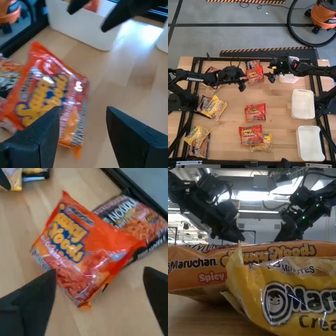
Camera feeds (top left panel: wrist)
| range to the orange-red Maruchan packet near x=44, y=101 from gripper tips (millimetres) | 85 |
